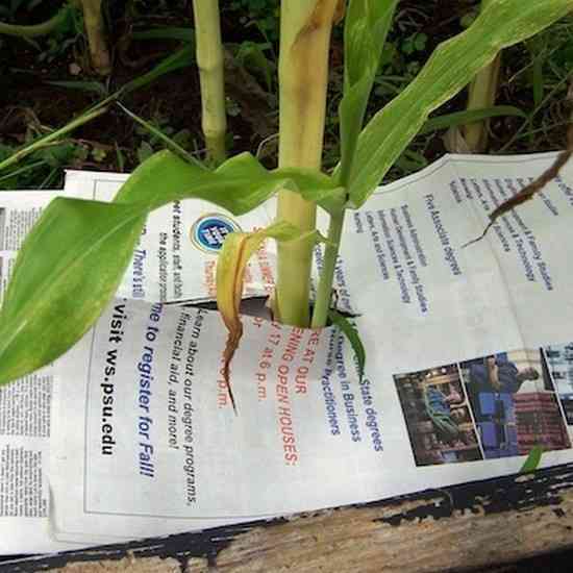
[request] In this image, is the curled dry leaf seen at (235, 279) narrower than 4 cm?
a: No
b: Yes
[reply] b
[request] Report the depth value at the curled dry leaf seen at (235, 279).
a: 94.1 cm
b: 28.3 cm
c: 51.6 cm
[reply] a
